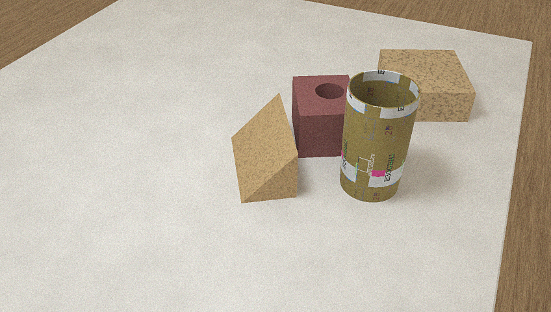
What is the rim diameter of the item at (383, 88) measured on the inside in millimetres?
70
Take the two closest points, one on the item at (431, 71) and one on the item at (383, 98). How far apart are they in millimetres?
93
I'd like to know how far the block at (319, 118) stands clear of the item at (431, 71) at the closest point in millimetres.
56
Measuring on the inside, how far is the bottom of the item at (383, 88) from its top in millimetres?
125
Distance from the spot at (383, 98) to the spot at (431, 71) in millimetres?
177
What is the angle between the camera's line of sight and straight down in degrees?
50
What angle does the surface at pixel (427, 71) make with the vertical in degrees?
90
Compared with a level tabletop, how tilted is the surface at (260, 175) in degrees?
45
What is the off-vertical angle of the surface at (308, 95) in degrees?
90
